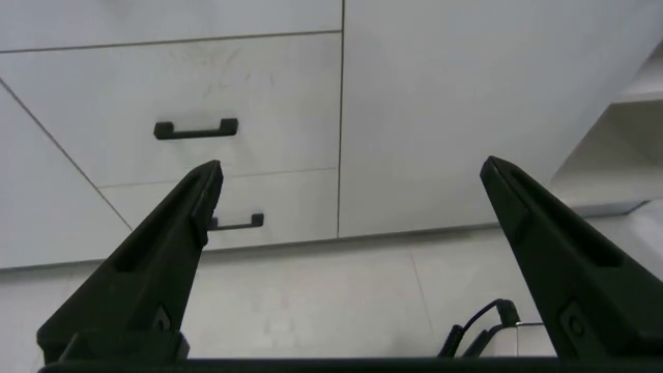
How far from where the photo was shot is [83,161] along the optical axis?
0.479m

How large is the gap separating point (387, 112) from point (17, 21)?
40.6 centimetres

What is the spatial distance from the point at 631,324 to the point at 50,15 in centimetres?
46.7

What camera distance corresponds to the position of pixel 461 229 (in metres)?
0.820

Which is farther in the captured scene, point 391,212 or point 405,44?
point 391,212

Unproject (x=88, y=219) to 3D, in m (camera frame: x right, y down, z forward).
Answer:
(-0.415, 0.050, 0.583)

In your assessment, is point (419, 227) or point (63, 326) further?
point (419, 227)

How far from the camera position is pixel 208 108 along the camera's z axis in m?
0.424

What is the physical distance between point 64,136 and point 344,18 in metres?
0.390

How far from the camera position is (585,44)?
398mm

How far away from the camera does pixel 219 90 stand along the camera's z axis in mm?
405

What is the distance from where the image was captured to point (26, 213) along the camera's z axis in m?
0.560

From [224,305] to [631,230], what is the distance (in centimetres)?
96.9

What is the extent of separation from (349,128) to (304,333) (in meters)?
0.435

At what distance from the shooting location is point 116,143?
45.8cm

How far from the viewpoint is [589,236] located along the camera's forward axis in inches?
3.47

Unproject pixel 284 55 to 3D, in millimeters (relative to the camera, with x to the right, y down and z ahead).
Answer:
(-50, -150, 377)

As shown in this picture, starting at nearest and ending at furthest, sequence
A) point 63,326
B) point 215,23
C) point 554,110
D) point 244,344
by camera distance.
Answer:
point 63,326 < point 215,23 < point 554,110 < point 244,344

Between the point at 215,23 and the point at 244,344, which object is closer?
the point at 215,23

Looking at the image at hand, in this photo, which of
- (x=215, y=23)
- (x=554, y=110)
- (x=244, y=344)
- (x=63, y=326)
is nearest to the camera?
(x=63, y=326)

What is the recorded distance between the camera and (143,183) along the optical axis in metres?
0.522

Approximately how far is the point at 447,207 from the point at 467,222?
3.35 inches

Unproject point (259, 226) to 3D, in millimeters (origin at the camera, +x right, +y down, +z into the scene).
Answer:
(-123, 64, 603)
